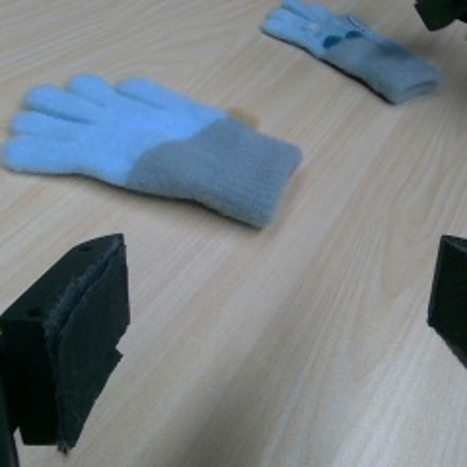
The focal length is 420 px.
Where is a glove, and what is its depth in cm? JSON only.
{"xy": [123, 133], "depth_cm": 19.9}
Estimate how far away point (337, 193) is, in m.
0.219
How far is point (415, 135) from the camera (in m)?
0.268
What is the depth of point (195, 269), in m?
0.174
